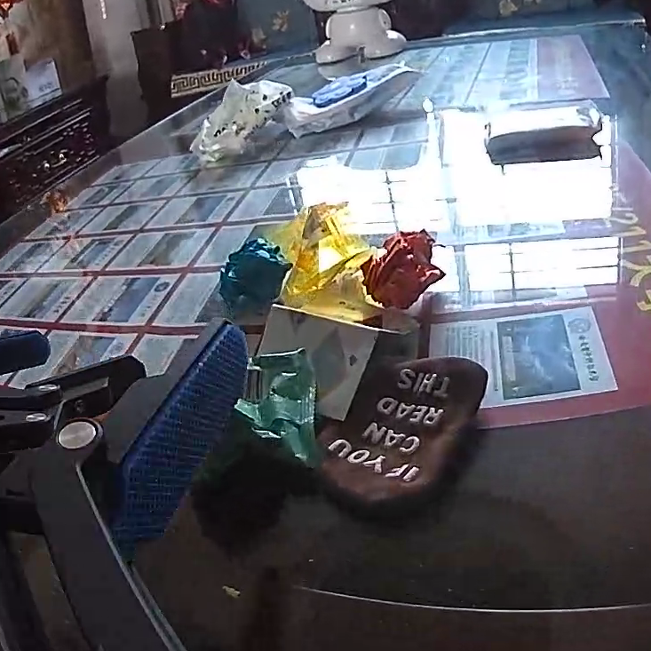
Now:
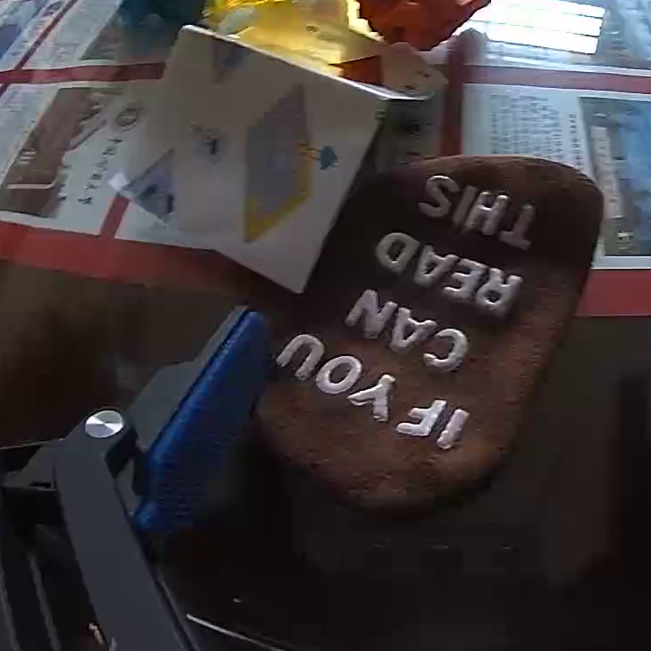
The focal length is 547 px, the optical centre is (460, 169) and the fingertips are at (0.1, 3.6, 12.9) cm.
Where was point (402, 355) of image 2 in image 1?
[389, 448]
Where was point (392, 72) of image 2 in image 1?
[387, 322]
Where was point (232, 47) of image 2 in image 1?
[300, 314]
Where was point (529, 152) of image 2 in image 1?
[464, 357]
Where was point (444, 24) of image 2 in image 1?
[411, 293]
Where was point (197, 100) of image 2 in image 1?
[285, 340]
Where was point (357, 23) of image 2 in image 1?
[366, 297]
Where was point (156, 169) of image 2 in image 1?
[267, 373]
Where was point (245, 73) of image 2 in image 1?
[308, 325]
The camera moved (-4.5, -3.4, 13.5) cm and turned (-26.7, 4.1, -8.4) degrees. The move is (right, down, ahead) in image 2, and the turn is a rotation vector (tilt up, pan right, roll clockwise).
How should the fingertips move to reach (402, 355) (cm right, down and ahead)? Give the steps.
Same point in image 1: (389, 448)
Lens distortion: too large to triangulate
Estimated depth ~ 11.0 cm
Right of the camera ~ -1.2 cm
Down from the camera ~ 3.9 cm
Offset = (right, down, depth) - fingertips = (-1.2, 3.9, 11.0) - (0.1, 3.6, 12.9) = (-1.3, 0.3, -1.9) cm
Is that point where the fingertips would close? yes
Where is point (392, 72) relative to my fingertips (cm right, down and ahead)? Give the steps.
Same point in image 1: (387, 322)
Lens distortion: too large to triangulate
Estimated depth ~ 17.1 cm
Right of the camera = (x - centre x) * depth / focal length = (392 - 460) * 17.1 / 547 = -2.1 cm
Down from the camera = (y - centre y) * depth / focal length = (72 - 169) * 17.1 / 547 = -3.0 cm
Offset = (right, down, depth) - fingertips = (-2.1, -3.0, 17.1) - (0.1, 3.6, 12.9) = (-2.2, -6.6, 4.2) cm
Is that point where the fingertips would close? no
